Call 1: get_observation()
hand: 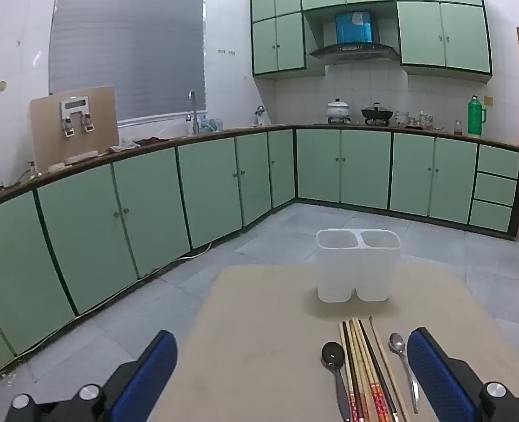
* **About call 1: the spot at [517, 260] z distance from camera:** 138.4 centimetres.
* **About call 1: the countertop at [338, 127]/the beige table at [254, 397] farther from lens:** The countertop.
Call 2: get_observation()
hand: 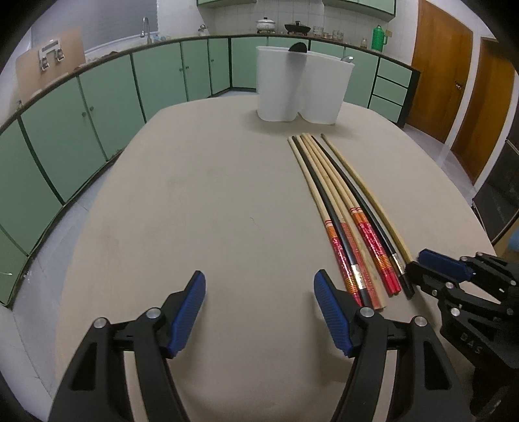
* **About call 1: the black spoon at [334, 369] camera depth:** 34.6 centimetres.
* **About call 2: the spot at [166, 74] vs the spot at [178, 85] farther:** The spot at [178, 85].
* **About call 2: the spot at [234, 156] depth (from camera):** 22.3 centimetres.
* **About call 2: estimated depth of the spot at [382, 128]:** 32.6 centimetres.
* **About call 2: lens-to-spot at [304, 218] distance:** 16.7 centimetres.
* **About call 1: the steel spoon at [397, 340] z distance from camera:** 37.8 centimetres.
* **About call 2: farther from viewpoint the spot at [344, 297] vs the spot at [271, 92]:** The spot at [271, 92].
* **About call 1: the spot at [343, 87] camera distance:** 273.8 centimetres.
